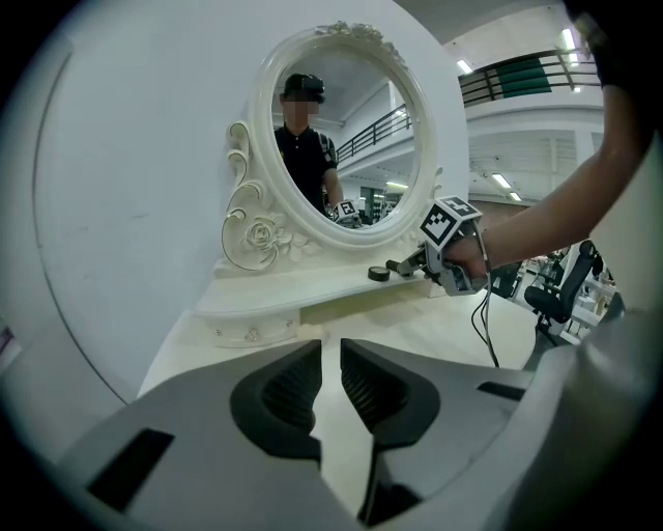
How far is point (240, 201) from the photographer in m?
0.274

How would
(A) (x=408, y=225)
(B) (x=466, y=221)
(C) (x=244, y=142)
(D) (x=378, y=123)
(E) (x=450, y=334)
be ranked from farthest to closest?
1. (D) (x=378, y=123)
2. (A) (x=408, y=225)
3. (E) (x=450, y=334)
4. (C) (x=244, y=142)
5. (B) (x=466, y=221)

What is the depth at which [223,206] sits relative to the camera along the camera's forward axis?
11.13 inches

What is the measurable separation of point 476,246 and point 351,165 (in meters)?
4.988

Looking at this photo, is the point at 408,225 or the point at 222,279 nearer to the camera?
the point at 222,279

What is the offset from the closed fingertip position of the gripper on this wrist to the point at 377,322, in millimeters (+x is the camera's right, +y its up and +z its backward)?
(100, -79, -231)

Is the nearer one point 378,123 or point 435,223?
point 435,223

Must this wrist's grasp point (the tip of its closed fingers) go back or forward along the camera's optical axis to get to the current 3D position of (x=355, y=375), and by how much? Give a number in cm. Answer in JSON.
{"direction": "back", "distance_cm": 2.3}

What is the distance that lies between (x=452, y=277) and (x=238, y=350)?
399 mm

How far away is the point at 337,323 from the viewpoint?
0.336 m

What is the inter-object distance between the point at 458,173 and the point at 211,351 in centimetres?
102.8

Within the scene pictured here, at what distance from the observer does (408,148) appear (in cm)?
253.9

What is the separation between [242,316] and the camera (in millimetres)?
215

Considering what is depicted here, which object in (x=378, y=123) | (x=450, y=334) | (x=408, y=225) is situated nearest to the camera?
(x=450, y=334)

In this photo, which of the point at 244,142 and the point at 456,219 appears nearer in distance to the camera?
the point at 456,219

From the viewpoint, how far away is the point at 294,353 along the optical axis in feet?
0.270

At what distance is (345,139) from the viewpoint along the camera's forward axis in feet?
14.081

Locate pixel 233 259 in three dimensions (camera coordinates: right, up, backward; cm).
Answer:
(-20.5, 1.0, -30.0)

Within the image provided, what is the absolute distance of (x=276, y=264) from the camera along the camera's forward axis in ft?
1.129

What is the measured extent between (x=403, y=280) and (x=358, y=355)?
30.7 centimetres

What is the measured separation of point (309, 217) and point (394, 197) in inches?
176.68

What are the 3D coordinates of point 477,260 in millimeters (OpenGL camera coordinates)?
(232, 6, -195)

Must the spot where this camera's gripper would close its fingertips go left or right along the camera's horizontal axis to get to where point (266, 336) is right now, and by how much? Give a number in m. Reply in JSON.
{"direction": "left", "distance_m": 0.122}

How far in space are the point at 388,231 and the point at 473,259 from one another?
241 millimetres

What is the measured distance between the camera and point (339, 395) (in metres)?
0.185

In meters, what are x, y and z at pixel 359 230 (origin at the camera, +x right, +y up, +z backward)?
(0.076, 0.088, -0.396)

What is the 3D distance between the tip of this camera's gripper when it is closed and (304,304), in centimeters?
15.4
